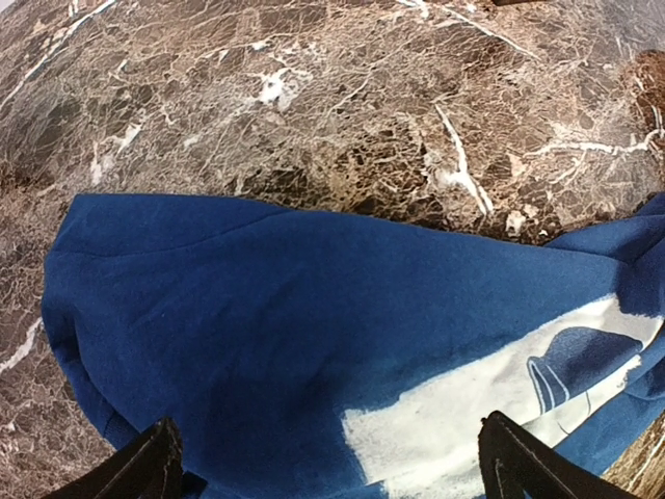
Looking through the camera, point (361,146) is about 189 mm away.
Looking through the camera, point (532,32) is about 205 mm away.
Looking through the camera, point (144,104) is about 185 mm away.
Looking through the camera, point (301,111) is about 189 mm away.
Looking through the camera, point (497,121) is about 195 mm away.
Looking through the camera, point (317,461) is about 118 mm away.
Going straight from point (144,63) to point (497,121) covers 226 mm.
